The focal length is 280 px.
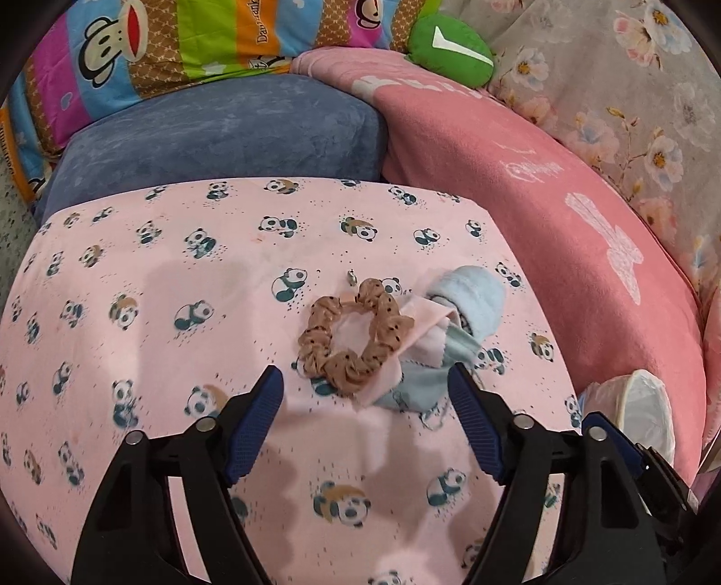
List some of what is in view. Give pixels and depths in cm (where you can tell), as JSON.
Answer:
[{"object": "pink panda-print cloth", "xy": [180, 279], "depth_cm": 18.7}, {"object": "pink cloth scrap", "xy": [422, 331], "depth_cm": 17.7}, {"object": "brown dotted scrunchie", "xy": [354, 335], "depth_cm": 17.7}, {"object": "green pillow", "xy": [451, 50]}, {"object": "blue cushion", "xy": [225, 131], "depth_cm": 35.2}, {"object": "pink blanket", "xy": [541, 203], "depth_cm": 33.2}]

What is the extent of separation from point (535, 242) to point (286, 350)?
1.215 feet

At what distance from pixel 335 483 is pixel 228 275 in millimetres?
169

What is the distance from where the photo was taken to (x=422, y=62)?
0.73 m

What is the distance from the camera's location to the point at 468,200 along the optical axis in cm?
34.9

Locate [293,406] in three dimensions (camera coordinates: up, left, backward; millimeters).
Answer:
(-70, 46, -161)

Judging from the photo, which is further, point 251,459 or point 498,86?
point 498,86

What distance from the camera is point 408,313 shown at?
0.595 ft

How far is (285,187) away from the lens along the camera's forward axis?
27.1 cm

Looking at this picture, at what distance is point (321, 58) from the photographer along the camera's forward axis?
561mm

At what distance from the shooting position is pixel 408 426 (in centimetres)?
17.0

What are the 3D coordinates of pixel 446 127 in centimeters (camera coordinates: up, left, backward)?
(29.3, -13.9, -40.8)

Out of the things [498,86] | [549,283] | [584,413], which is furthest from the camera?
[498,86]

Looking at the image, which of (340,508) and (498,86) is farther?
(498,86)

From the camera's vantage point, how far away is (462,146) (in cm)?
39.5

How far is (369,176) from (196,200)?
459 mm

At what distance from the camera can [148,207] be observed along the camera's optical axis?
22.0 cm

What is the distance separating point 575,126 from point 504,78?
0.32 m
